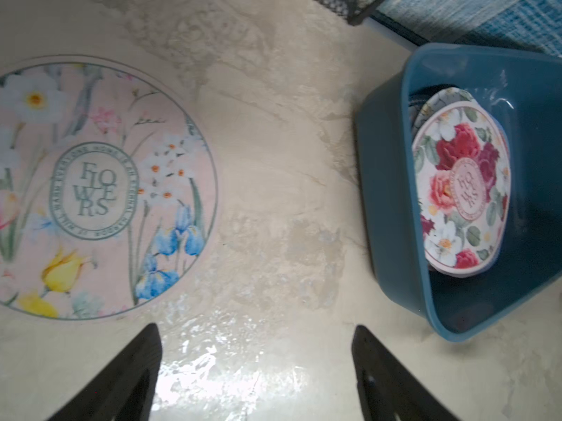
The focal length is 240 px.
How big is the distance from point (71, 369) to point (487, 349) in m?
0.499

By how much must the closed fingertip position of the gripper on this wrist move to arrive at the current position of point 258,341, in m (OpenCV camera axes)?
(-0.015, 0.061, 0.115)

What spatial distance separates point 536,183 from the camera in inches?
15.06

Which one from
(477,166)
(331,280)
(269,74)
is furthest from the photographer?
(477,166)

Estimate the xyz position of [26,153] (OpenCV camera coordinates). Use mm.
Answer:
(-162, -34, 139)

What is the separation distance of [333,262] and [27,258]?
23.9cm

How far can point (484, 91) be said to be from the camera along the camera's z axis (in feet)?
1.094

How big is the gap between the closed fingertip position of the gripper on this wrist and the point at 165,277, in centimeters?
11.4

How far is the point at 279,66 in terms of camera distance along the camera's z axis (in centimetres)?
21.7

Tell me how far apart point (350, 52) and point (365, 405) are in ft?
0.927

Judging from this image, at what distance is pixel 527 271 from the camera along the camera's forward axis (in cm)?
30.9

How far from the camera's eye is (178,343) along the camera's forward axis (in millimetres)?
182

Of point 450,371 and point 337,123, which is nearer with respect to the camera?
point 337,123

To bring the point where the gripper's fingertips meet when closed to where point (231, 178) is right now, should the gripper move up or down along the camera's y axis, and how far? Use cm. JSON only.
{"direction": "up", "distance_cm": 7.4}

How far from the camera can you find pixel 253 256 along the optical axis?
0.207 metres

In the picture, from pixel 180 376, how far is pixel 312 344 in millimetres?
122

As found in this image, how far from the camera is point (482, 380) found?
362 mm

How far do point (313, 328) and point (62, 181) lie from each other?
234 mm

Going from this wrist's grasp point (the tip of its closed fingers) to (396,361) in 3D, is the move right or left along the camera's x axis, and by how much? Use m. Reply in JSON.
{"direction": "right", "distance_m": 0.042}

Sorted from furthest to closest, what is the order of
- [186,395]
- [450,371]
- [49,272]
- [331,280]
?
[450,371]
[331,280]
[186,395]
[49,272]

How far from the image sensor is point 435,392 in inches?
12.44

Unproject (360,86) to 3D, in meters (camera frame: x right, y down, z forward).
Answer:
(0.085, -0.127, 0.259)

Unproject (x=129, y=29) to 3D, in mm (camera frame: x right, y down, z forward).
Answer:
(-112, -125, 164)

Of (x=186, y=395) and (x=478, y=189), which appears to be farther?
(x=478, y=189)

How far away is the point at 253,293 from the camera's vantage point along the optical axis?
208 mm

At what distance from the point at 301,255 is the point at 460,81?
0.861 feet

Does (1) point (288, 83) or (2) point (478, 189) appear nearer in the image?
(1) point (288, 83)
